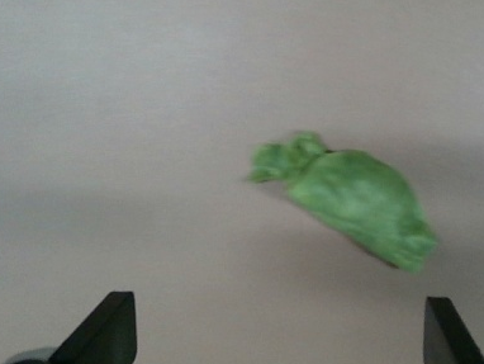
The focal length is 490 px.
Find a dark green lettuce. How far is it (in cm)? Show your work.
Location: (350, 199)
Edge pixels: (272, 143), (435, 243)
Size in the image = √((435 − 272)² + (243 − 143)²) = 191 px
Physical size ≈ 13.3 cm
Depth = focal length × physical size ÷ size in the image = 490 × 13.3 ÷ 191 = 34.1 cm
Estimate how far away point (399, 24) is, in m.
0.34
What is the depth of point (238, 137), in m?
0.34
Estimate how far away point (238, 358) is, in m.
0.35
